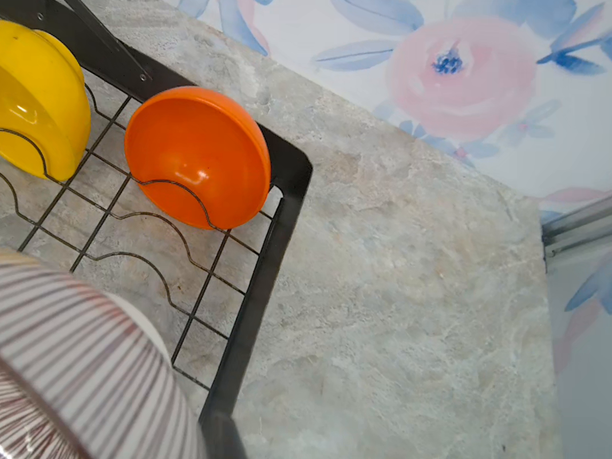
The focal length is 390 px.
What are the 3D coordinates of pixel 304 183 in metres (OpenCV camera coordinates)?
(-0.005, -0.034, 0.313)

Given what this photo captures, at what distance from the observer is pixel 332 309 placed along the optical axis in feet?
1.183

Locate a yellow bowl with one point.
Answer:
[14,96]

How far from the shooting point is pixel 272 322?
12.83 inches

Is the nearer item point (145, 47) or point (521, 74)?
point (145, 47)

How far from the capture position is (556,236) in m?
0.579

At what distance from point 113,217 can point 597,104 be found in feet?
1.523

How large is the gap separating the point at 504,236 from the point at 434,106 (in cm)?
15.8

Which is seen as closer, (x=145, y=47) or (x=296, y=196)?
(x=296, y=196)

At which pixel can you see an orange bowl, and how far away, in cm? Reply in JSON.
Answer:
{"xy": [197, 156], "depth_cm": 28.5}

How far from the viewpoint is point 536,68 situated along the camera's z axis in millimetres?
436

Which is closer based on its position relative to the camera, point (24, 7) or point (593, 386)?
point (24, 7)

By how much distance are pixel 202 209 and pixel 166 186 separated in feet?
0.112

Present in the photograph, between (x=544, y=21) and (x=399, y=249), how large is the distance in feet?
0.719

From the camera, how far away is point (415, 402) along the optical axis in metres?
0.368

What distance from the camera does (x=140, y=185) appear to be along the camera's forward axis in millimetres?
288

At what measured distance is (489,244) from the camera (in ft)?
1.623

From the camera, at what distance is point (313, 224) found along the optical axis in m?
0.387

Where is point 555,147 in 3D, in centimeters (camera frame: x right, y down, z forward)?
(25.3, -8.3, 50.4)
